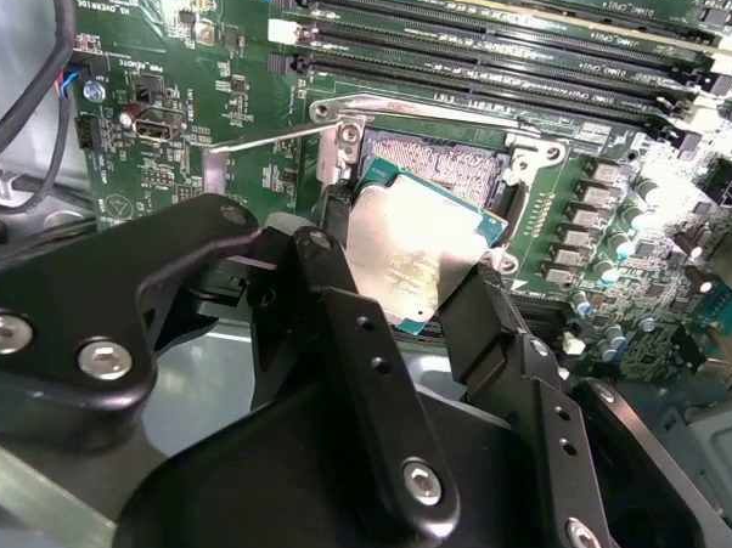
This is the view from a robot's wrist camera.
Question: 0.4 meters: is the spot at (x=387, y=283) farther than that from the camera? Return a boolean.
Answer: False

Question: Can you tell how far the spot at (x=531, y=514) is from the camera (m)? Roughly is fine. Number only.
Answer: 0.07

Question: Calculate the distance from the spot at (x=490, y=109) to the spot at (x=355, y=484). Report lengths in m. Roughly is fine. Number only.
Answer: 0.16

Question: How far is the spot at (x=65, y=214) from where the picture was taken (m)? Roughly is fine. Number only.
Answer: 0.24

